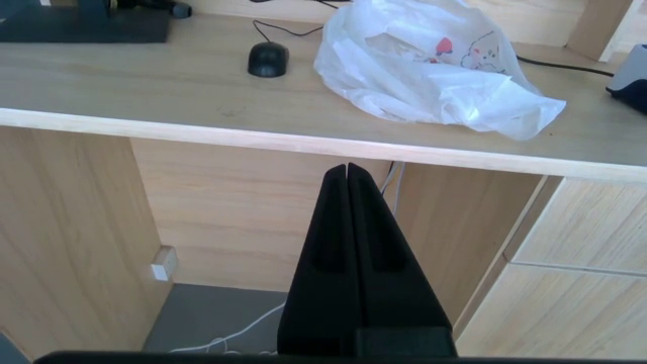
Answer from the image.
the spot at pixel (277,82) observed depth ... 41.4 cm.
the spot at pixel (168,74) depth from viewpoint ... 41.7 cm.
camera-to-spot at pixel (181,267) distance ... 116.8 cm.
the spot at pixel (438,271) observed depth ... 58.9 cm.
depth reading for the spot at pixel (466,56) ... 47.9 cm.
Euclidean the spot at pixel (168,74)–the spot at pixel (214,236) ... 72.0 cm.
